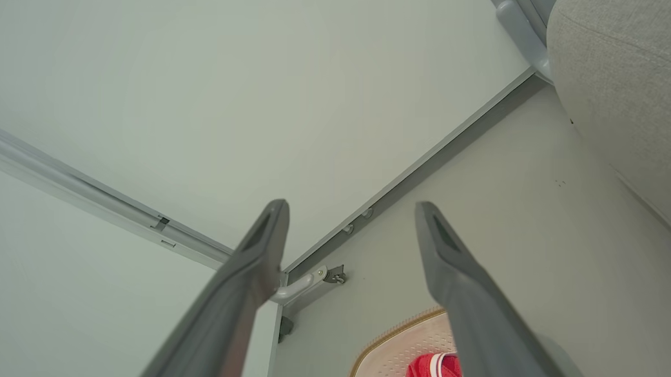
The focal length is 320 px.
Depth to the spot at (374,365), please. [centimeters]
around 51.6cm
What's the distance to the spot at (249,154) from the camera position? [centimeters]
around 80.2cm
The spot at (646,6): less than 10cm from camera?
no
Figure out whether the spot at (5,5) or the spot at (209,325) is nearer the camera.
the spot at (209,325)
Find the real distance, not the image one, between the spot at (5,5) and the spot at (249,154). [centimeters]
around 55.3cm
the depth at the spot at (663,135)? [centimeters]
around 21.9cm
